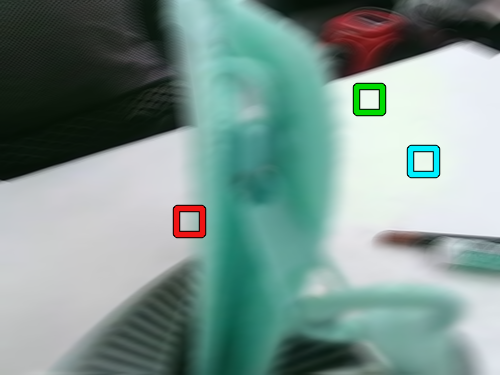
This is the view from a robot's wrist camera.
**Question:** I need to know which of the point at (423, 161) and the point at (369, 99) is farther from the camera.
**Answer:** the point at (369, 99)

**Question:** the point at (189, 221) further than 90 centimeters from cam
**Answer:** nope

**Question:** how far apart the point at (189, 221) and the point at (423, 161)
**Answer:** 23.5 centimeters

